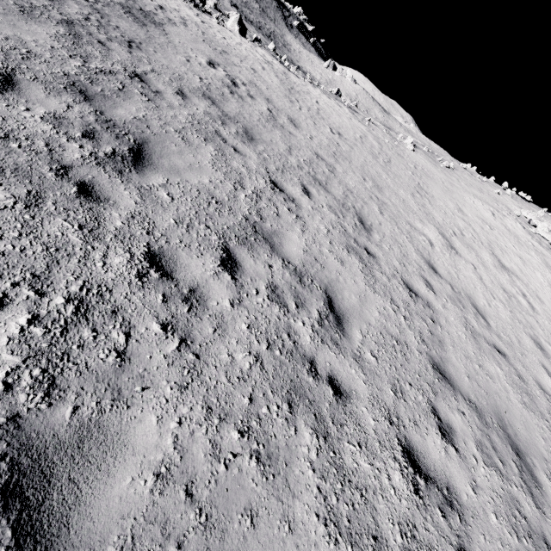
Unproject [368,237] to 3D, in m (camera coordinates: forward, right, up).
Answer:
(7.51, 2.55, 1.04)

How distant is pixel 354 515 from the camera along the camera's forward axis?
9.02 feet

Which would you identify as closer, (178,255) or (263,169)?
(178,255)

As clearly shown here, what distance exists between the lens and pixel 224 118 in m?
7.75

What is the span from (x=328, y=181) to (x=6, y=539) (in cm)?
903

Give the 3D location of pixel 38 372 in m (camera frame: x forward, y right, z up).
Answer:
(2.13, -1.83, -0.75)

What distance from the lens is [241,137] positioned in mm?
7492

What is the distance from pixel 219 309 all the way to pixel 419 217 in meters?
10.1

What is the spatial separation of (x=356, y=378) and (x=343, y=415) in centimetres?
67

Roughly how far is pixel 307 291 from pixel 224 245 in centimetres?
158

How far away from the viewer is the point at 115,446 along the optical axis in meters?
2.10

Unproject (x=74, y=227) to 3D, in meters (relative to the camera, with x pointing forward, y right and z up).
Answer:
(3.09, -2.25, 0.54)

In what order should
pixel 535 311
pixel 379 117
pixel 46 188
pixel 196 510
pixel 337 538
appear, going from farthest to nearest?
pixel 379 117, pixel 535 311, pixel 46 188, pixel 337 538, pixel 196 510

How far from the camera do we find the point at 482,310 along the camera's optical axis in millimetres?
8102

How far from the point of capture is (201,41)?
40.7ft

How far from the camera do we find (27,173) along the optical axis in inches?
126

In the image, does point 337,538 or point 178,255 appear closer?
point 337,538

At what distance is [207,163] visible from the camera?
5.64 m

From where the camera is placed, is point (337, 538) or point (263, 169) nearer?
point (337, 538)

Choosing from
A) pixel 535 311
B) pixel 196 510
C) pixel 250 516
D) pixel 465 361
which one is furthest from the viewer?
pixel 535 311

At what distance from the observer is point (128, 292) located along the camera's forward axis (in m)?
2.95

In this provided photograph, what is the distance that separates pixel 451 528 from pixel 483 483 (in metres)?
1.13

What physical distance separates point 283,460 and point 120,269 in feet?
8.66
